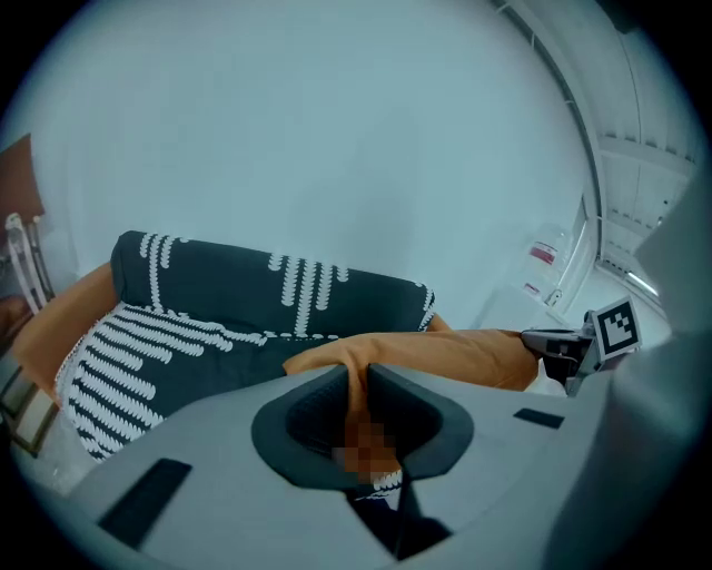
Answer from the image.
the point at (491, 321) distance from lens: 106.4 cm
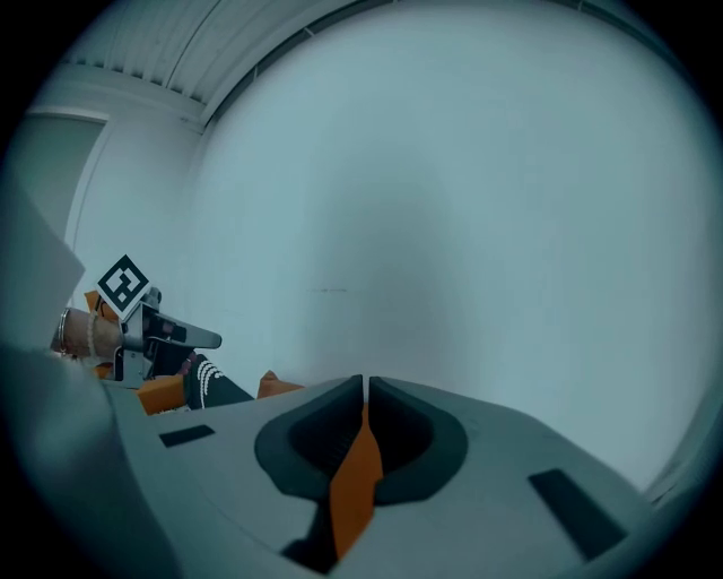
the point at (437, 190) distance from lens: 23.6 cm
